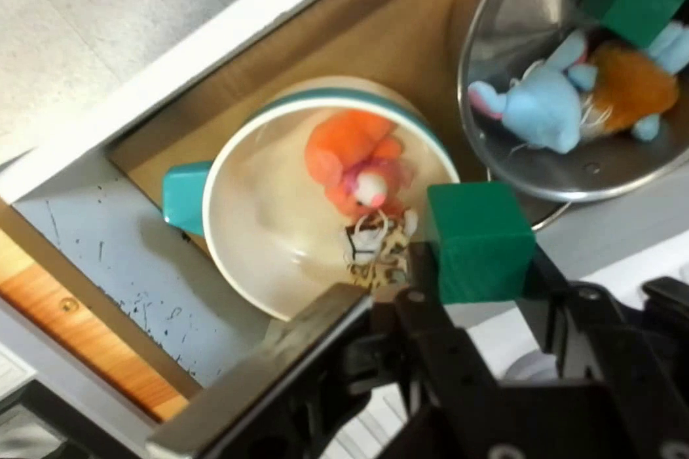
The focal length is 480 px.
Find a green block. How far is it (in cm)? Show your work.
Location: (483, 243)
Endpoints: (438, 247), (536, 235)
Apparent span = sqrt((536 - 438)**2 + (247 - 235)**2) = 99 px
Actual span ~ 3.0 cm
Depth = focal length * actual span / apparent span = 480 * 3.0 / 99 = 14.5 cm
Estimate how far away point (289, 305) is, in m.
0.253
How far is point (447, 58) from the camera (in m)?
0.251
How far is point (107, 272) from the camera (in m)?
0.232
